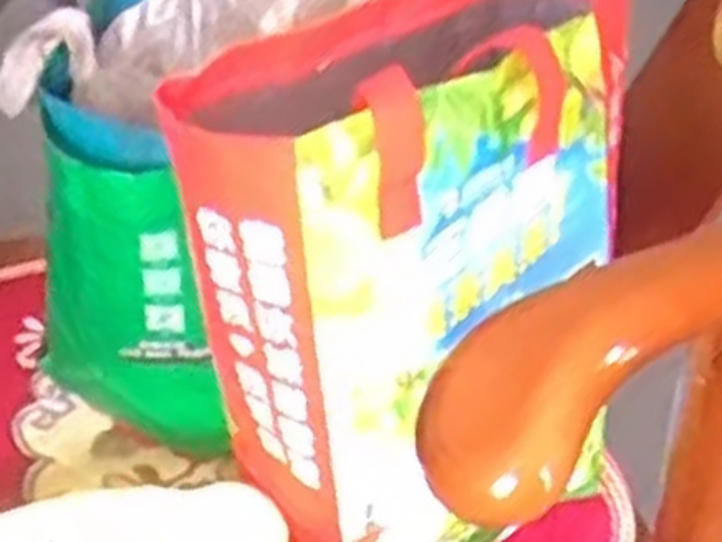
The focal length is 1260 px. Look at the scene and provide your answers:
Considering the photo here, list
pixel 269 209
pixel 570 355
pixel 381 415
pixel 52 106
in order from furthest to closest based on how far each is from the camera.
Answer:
pixel 52 106, pixel 381 415, pixel 269 209, pixel 570 355

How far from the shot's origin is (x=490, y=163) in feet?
1.950

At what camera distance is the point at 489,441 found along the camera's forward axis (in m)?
0.455

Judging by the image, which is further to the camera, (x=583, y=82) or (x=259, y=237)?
(x=583, y=82)

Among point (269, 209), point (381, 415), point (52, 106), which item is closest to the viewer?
point (269, 209)

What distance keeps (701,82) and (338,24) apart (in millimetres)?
256

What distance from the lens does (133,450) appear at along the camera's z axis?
0.809 meters

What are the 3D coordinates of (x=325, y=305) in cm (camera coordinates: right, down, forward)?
(-1.6, 1.6, 57.2)

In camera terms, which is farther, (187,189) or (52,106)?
(52,106)

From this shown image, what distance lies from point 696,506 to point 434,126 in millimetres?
210

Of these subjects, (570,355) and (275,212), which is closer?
(570,355)

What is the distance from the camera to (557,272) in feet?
2.214

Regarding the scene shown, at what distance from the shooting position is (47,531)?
2.252 ft

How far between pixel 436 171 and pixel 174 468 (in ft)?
1.091

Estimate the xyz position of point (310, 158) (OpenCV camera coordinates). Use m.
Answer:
(-0.021, -0.047, 0.526)

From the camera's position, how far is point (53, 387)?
0.846 metres

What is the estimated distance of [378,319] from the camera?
0.584 meters

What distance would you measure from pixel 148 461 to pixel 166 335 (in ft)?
0.377

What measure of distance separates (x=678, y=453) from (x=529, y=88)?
181 mm

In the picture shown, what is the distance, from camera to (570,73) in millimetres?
619

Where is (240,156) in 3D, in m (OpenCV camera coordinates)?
(-0.050, -0.048, 0.528)

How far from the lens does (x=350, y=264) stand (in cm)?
56.1

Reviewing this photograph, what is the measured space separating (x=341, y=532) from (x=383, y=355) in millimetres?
117
